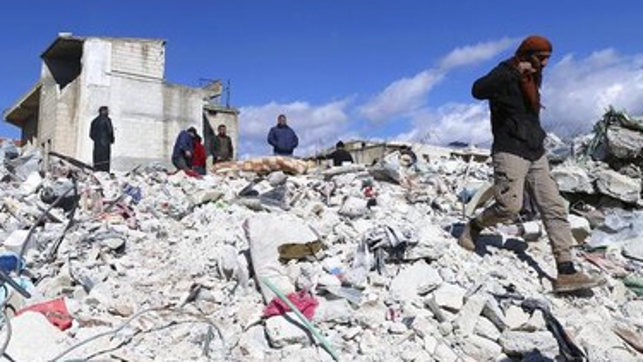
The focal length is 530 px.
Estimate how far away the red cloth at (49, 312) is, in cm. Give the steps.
Edge pixels: (19, 309), (71, 326)
Real span ≈ 34.2 cm
Span in the image = sqrt((71 - 19)^2 + (326 - 309)^2) = 55 px
Depth = focal length * real span / span in the image = 530 * 34.2 / 55 = 329.6 cm
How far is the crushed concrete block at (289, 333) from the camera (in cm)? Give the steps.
Edge pixels: (264, 334), (308, 334)
Real span ≈ 24.7 cm
Span in the image = 308 - 264 = 44 px
Depth = focal length * real span / span in the image = 530 * 24.7 / 44 = 297.5 cm
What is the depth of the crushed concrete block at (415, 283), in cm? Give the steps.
Edge pixels: (388, 292), (438, 272)
Real span ≈ 35.9 cm
Span in the image = sqrt((438 - 388)^2 + (292 - 272)^2) = 54 px
Depth = focal length * real span / span in the image = 530 * 35.9 / 54 = 352.4 cm
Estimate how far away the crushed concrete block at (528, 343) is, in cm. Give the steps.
Edge pixels: (498, 342), (557, 344)
Real span ≈ 32.6 cm
Span in the image = sqrt((557 - 498)^2 + (344 - 342)^2) = 59 px
Depth = focal length * real span / span in the image = 530 * 32.6 / 59 = 292.8 cm
